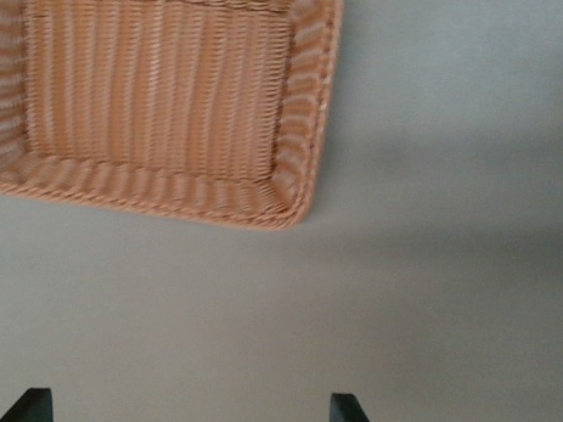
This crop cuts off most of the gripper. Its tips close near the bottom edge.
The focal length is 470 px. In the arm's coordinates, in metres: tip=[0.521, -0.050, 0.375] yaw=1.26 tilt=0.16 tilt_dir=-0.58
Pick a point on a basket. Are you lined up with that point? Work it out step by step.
Basket: at (146, 77)
Spot straight below the gripper: (224, 226)
Gap right in the image ≈ -0.081 m
Gap up in the image ≈ 0.146 m
Image right, in the arm's axes = (cos(yaw), sin(yaw)) = (cos(1.26), sin(1.26)) = (0.306, 0.952)
Image up, in the arm's axes = (-sin(yaw), cos(yaw)) = (-0.952, 0.306)
Move = gap right · image right + gap up · image up = -0.081 · (0.306, 0.952) + 0.146 · (-0.952, 0.306) = (-0.164, -0.032) m
Goal = tip + move = (0.521, -0.050) + (-0.164, -0.032) = (0.357, -0.082) m
Length of the move = √((-0.164)² + (-0.032)²) = 0.167 m
Lined up (within 0.02 m)? 0.167 ≥ 0.02, so no
